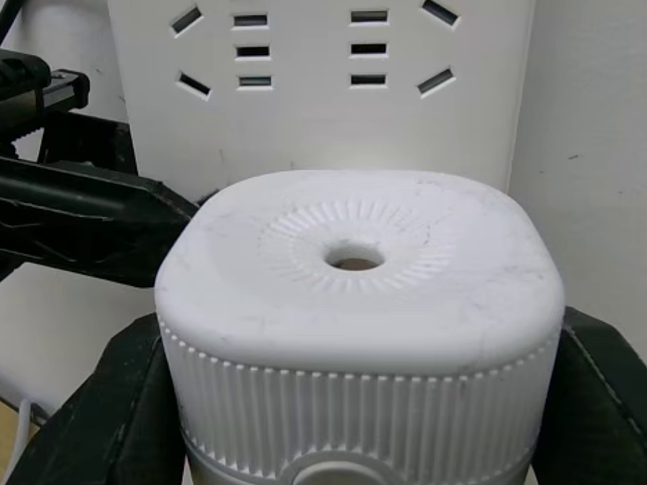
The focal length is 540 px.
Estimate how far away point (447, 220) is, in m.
0.088
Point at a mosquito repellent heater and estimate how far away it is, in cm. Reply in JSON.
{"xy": [355, 343], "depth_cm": 6.2}
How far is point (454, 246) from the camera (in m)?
0.080
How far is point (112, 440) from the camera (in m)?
0.060
